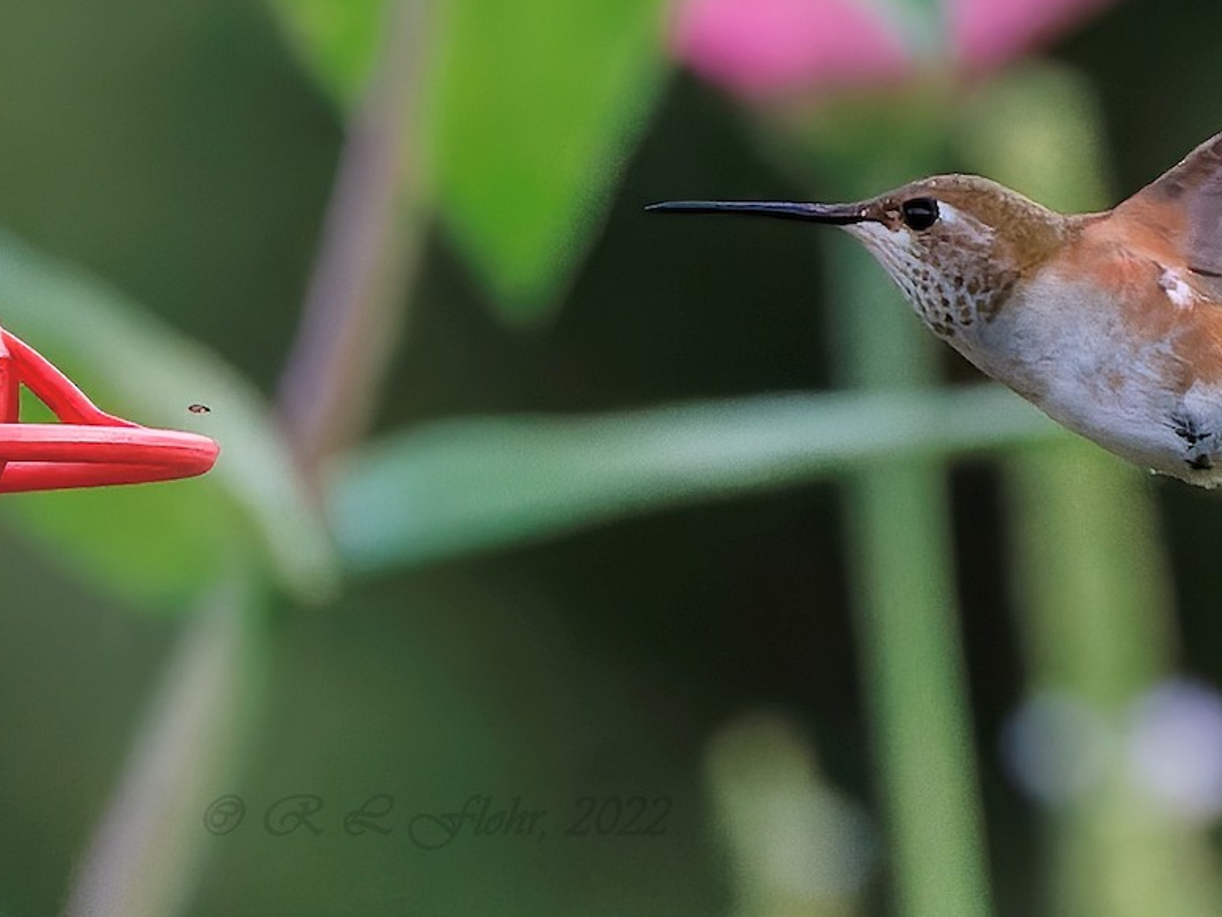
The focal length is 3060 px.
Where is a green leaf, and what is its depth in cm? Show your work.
Position in the image: (636, 465)
Endpoints: (331, 511), (1033, 408)
Apparent span = sqrt((1033 - 331)^2 + (511 - 408)^2) = 710 px
Real span: about 8.4 cm
Distance = focal length * real span / apparent span = 3060 * 8.4 / 710 = 36.2 cm
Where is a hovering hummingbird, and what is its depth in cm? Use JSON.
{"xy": [1202, 268], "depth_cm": 30.4}
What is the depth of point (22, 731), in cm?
43.1
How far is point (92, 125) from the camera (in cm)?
45.4
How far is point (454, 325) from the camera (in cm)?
45.9
